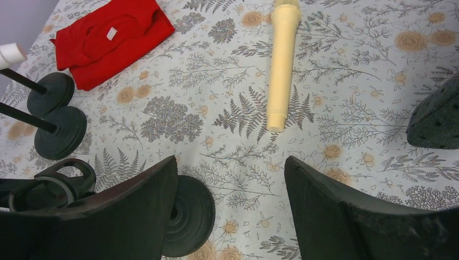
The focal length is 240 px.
Verify: TCP axis passes within 4.7 cm of the cream-yellow microphone at pixel [286, 16]. Reply YES or NO. Answer: NO.
Is the gap between the fingertips and the stand at pixel [61, 131] smaller than 20 cm? Reply YES or NO. Answer: NO.
Would the hand remain short of the cream-yellow microphone at pixel [286, 16] following a 10 cm forward move along its axis? Reply YES or NO. Answer: YES.
